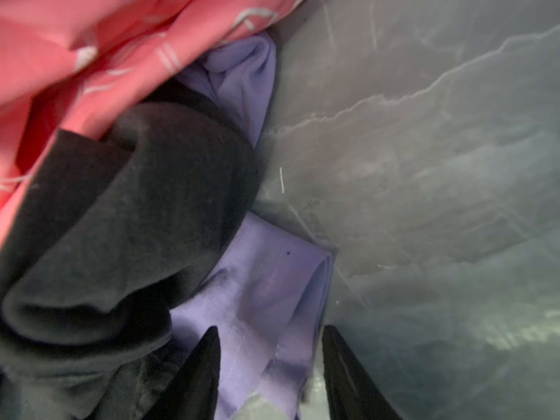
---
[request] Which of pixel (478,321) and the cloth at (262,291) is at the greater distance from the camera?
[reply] The cloth at (262,291).
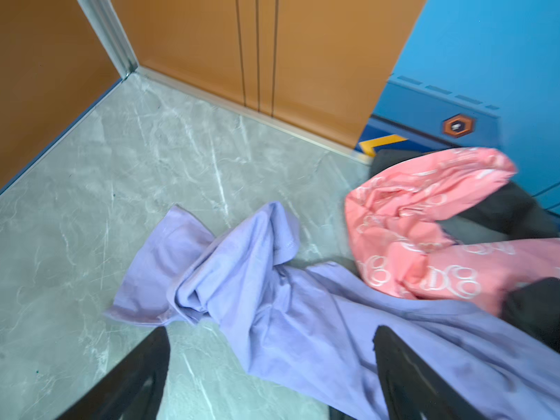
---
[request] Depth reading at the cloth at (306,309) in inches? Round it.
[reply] 13 inches.
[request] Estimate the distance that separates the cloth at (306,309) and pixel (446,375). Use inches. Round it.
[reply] 6 inches.
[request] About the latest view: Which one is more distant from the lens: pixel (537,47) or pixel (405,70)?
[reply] Pixel (405,70).
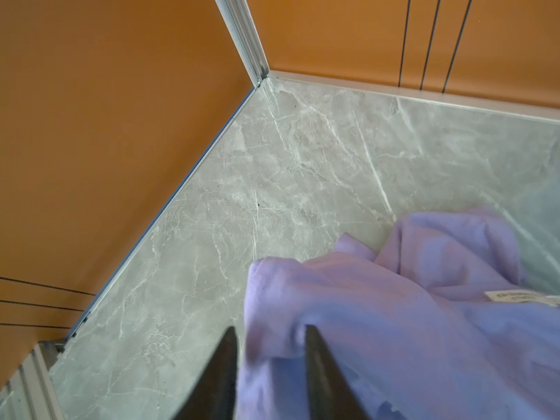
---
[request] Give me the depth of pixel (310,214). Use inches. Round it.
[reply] 15 inches.
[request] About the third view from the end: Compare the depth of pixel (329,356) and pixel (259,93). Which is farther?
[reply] Pixel (259,93).
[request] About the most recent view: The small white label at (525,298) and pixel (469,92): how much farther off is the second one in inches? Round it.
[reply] 8 inches.
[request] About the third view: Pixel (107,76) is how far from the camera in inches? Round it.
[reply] 15 inches.
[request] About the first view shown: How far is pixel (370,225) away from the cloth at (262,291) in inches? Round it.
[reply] 2 inches.
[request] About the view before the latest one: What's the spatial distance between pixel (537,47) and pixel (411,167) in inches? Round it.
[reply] 8 inches.
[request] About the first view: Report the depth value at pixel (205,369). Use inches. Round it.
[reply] 3 inches.
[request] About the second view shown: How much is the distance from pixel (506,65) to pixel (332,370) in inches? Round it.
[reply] 17 inches.
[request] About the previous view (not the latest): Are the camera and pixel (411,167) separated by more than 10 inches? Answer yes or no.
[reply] Yes.
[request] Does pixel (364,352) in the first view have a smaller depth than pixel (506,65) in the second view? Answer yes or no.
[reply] Yes.
